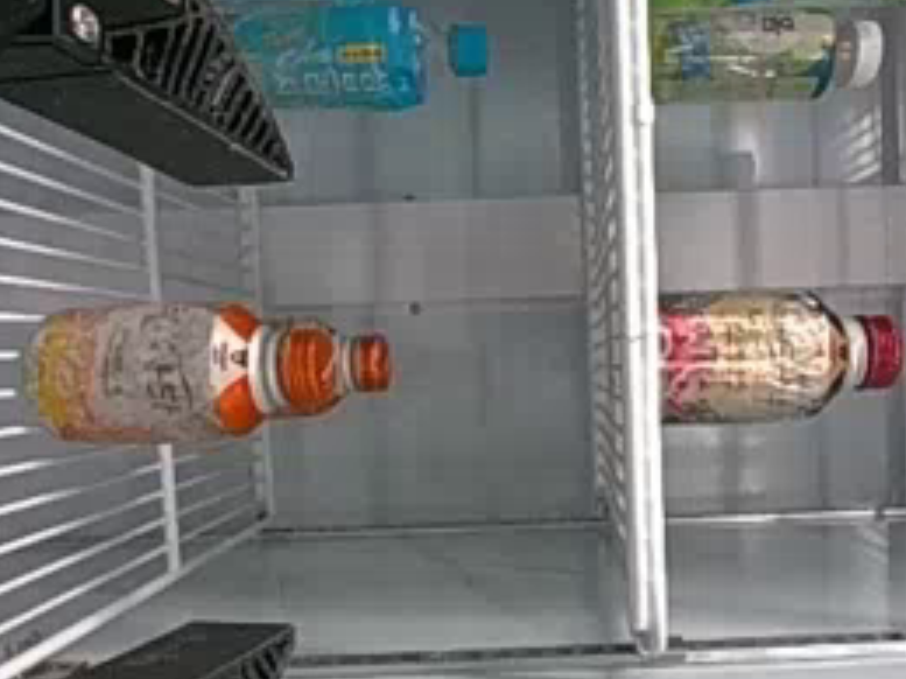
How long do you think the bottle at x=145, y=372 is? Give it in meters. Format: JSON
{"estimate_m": 0.198}
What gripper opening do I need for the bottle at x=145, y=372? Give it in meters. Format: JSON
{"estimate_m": 0.062}
